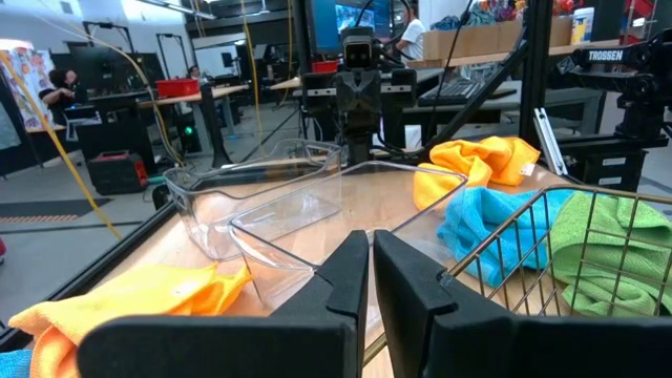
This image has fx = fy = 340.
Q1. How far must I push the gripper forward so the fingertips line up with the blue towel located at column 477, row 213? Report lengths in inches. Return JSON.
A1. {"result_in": 11.2}

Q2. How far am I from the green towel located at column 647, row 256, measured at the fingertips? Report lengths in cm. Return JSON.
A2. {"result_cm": 34.4}

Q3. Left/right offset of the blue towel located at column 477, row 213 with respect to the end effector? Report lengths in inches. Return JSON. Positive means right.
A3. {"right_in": 6.2}

